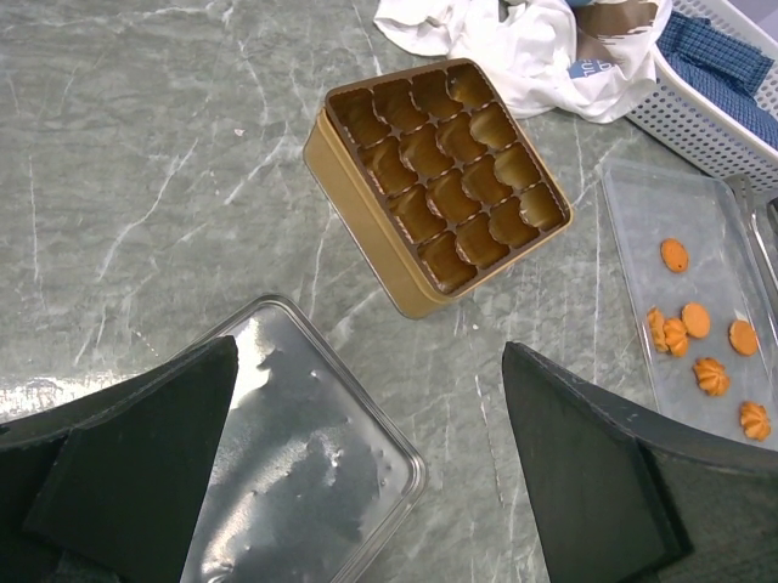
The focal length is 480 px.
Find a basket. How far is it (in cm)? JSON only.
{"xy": [676, 114], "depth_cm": 57.6}
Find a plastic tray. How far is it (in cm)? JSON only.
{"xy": [654, 205], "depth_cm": 58.3}
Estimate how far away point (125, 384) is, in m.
0.103
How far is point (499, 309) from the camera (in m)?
0.436
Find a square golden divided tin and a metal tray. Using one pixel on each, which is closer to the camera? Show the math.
Square golden divided tin: pixel (441, 188), depth ≈ 39.8 cm
Metal tray: pixel (317, 476), depth ≈ 32.8 cm
Comparison: 32.8 < 39.8
Closer to the camera: metal tray
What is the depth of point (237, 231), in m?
0.359
